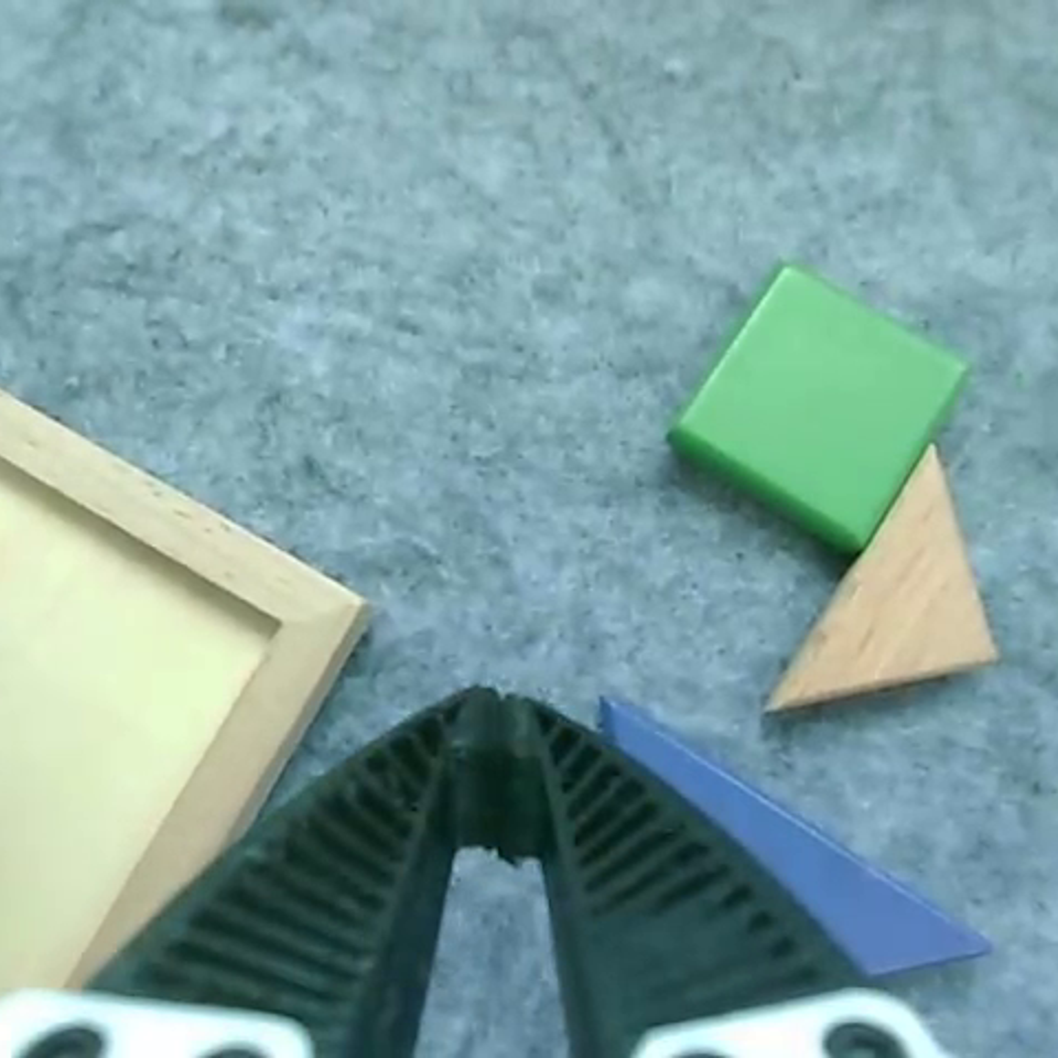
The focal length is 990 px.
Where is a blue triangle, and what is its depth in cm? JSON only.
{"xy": [783, 847], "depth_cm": 14.5}
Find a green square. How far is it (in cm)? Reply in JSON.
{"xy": [821, 402], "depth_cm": 15.7}
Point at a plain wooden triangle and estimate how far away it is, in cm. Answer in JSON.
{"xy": [898, 602], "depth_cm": 15.1}
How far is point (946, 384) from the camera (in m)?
0.157
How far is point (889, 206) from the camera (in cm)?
17.4
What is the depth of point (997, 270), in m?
0.170
